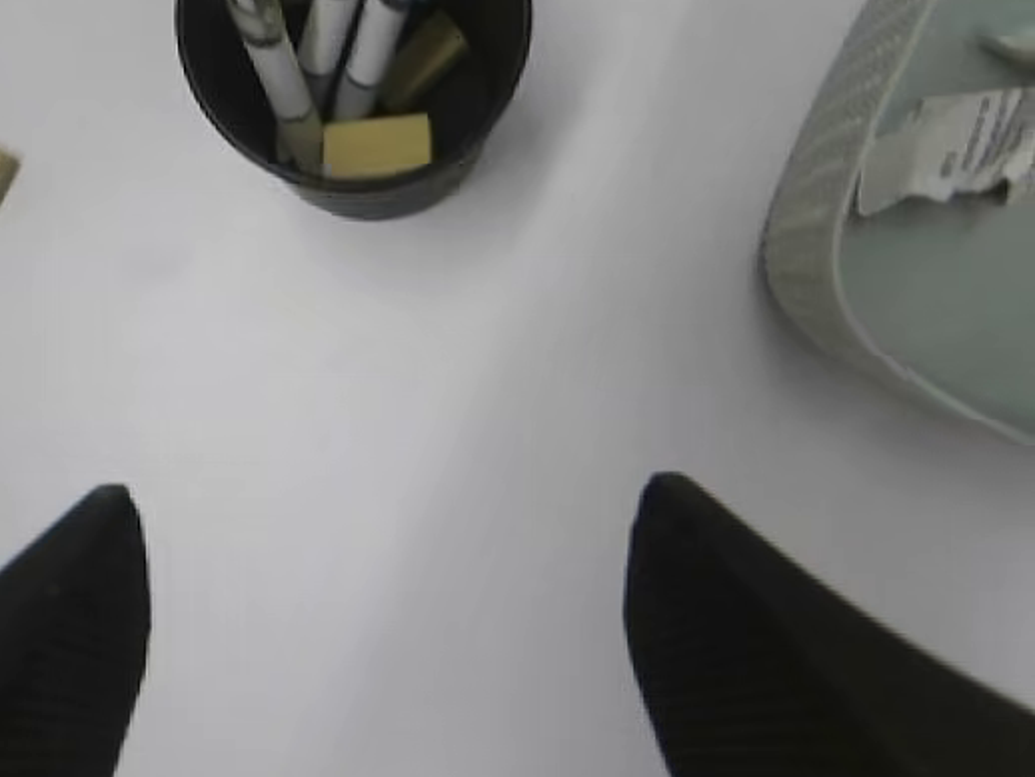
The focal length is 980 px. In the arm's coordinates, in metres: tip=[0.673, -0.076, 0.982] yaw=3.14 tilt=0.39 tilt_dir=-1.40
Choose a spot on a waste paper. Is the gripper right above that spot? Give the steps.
Waste paper: at (952, 138)
Where the gripper would land: (421, 401)
Error right in the picture ≈ 0.155 m
Error up in the picture ≈ 0.078 m
Picture right, in the arm's axes = (cos(yaw), sin(yaw)) = (cos(3.14), sin(3.14)) = (-1.000, 0.002)
Picture up, in the arm's axes = (-sin(yaw), cos(yaw)) = (-0.002, -1.000)
Move = error right × picture right + error up × picture up = 0.155 × (-1.000, 0.002) + 0.078 × (-0.002, -1.000) = (-0.155, -0.078) m
New position = tip + move = (0.673, -0.076) + (-0.155, -0.078) = (0.518, -0.154) m
Distance to move = √((-0.155)² + (-0.078)²) = 0.174 m
Lined up (within 0.02 m)? 0.174 ≥ 0.02, so no
